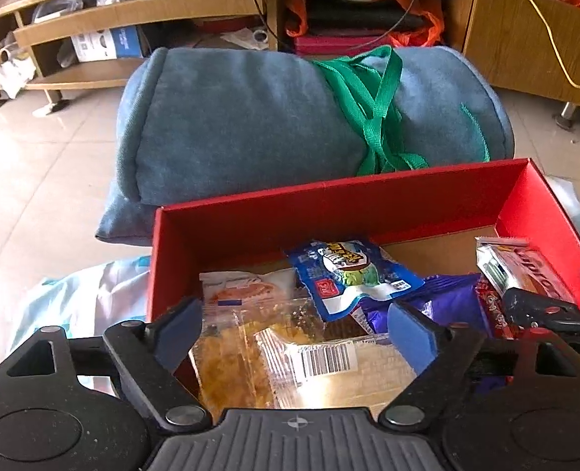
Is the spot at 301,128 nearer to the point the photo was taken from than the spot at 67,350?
no
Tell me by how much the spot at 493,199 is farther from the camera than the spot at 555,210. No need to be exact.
approximately 5cm
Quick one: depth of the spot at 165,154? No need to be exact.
approximately 25cm
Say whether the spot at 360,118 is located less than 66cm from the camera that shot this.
yes
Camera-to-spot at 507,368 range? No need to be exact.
approximately 8cm
